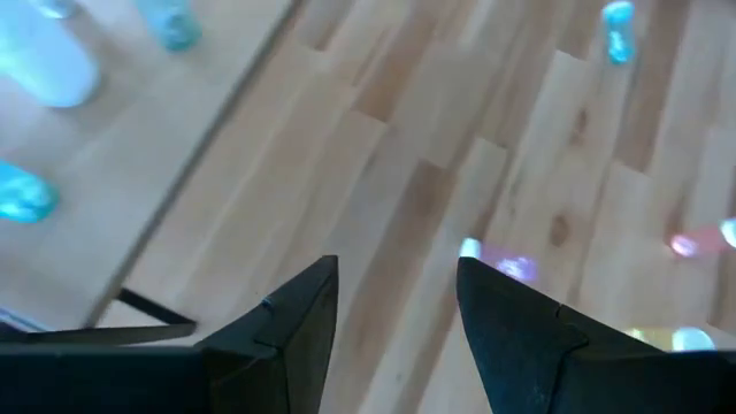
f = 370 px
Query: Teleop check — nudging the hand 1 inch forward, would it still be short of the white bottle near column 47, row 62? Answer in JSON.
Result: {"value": true}
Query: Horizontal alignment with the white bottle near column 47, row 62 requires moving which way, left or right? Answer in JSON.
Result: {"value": "left"}
